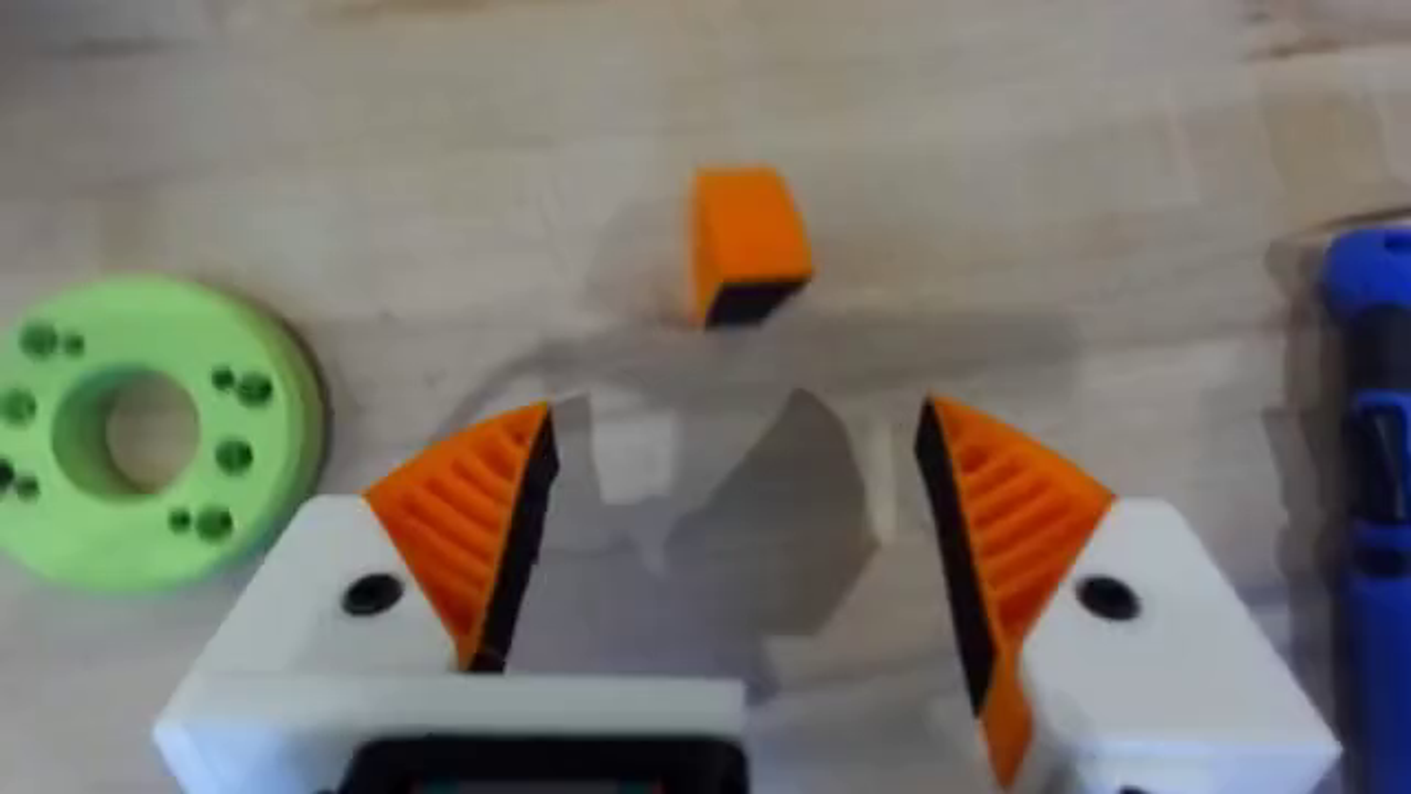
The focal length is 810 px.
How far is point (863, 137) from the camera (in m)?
0.26
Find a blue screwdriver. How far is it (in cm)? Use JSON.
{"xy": [1370, 254], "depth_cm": 24.2}
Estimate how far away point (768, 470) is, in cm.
24.9
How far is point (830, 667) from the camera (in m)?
0.25
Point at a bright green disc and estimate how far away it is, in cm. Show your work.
Location: (104, 537)
Edges: (163, 279), (163, 585)
Apparent size = 585 - 279 = 306 px
Actual size ~ 8.2 cm
Depth = focal length * actual size / apparent size = 810 * 8.2 / 306 = 21.7 cm
